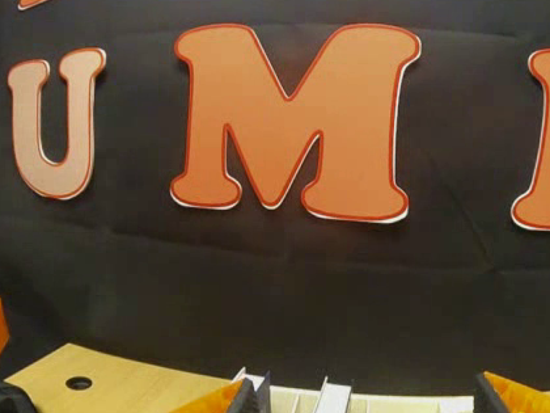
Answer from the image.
Of pixel 403,361 and pixel 491,278, the shallower in depth is pixel 491,278.
The estimated depth of pixel 532,105 from the camera is 47 centimeters.
Taking depth into account, pixel 197,234 and pixel 532,105 are 54 centimeters apart.
From the viewpoint of this photo, pixel 490,167 is 50 centimeters away.
Looking through the camera, pixel 541,247 is about 51 centimeters away.
From the viewpoint of this photo, pixel 197,234 is 67 centimeters away.
Measured point to point, pixel 491,278 and pixel 83,104 are 74 centimeters apart.
From the lens, pixel 83,104 is about 67 centimeters away.
